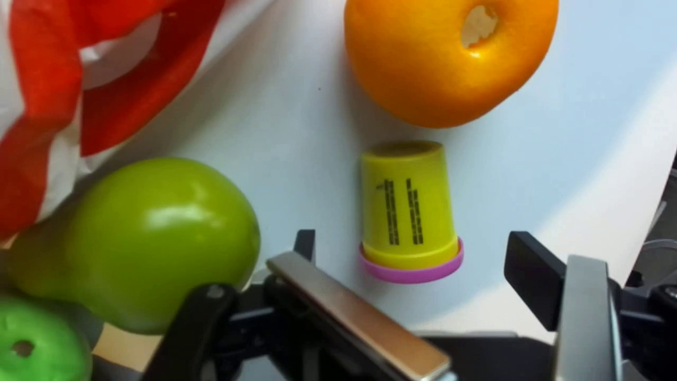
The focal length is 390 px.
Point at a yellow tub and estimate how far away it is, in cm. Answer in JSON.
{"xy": [407, 206], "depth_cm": 17.1}
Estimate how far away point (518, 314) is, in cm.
26.8
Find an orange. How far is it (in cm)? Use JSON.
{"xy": [444, 64], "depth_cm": 12.4}
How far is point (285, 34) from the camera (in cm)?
16.2
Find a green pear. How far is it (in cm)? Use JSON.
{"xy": [164, 238], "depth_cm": 13.2}
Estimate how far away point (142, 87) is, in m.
0.13
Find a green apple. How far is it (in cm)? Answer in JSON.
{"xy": [37, 344], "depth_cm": 14.9}
